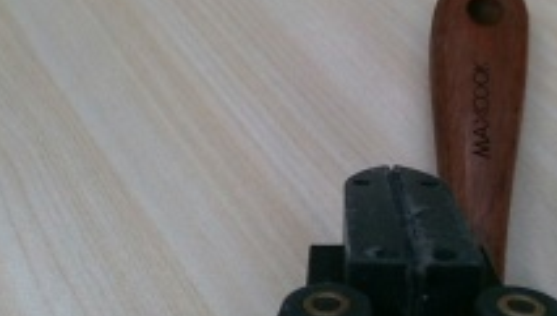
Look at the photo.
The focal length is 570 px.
The camera sees pixel (254, 178) at a depth of 6 inches.
The range from the camera to pixel (404, 22) is 6 inches.
Between pixel (137, 275) and pixel (90, 79), the one that comes first in depth is pixel (137, 275).
